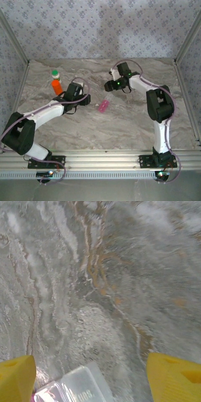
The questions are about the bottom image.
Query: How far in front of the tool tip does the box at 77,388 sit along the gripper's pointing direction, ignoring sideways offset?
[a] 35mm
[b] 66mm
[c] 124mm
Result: [a]
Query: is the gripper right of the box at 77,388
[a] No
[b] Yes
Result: [b]
